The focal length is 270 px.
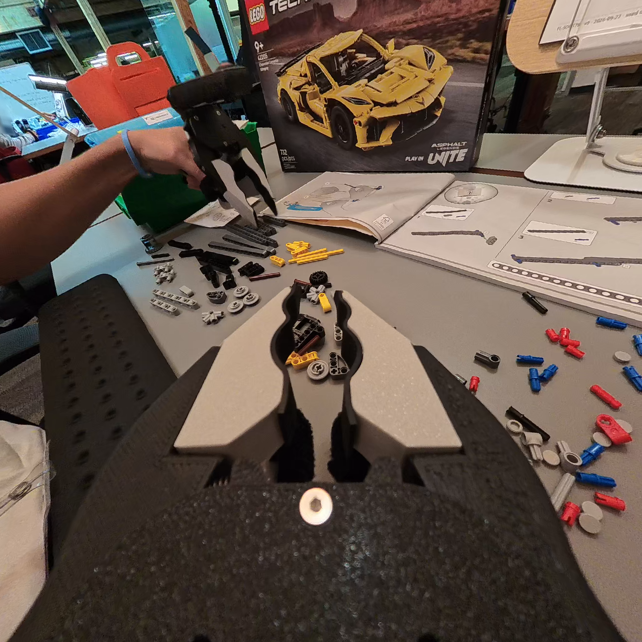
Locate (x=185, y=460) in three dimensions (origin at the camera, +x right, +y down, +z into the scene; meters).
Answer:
(-0.031, 0.031, 0.061)

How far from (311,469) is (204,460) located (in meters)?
0.134

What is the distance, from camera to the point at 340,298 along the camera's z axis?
0.414 ft

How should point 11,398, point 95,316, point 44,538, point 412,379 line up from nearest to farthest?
point 412,379
point 44,538
point 95,316
point 11,398

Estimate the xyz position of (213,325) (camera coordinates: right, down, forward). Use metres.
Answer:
(-0.117, 0.005, 0.295)

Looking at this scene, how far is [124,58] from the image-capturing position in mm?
1035

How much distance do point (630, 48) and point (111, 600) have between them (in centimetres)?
46.8

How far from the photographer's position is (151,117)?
3.343 ft

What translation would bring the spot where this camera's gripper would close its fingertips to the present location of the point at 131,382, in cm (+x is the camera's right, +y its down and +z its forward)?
(-16.4, 6.9, 8.1)

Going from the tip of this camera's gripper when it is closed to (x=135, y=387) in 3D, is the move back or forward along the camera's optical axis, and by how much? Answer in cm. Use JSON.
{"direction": "forward", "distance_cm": 7.6}

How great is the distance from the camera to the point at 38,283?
0.980 metres

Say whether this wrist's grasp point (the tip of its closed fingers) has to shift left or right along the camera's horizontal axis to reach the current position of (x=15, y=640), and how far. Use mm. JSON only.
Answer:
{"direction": "left", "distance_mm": 43}

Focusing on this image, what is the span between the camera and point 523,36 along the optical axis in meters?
0.299

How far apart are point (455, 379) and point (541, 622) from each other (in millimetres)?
51

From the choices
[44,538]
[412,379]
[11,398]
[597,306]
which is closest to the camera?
[412,379]

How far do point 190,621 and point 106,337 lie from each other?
322 millimetres

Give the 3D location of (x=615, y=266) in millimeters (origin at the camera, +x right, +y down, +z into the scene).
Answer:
(256, -47, 234)

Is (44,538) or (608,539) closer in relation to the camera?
(608,539)

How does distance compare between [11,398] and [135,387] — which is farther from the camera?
[11,398]

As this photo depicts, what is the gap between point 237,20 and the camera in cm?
497.1

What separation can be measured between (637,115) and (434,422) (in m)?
3.370

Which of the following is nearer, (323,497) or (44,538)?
(323,497)

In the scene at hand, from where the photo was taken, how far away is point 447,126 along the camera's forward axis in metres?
0.397

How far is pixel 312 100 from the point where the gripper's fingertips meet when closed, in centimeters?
49.0

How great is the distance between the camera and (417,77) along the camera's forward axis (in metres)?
0.379

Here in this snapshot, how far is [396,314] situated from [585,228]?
219mm

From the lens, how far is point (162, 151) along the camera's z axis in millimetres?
381
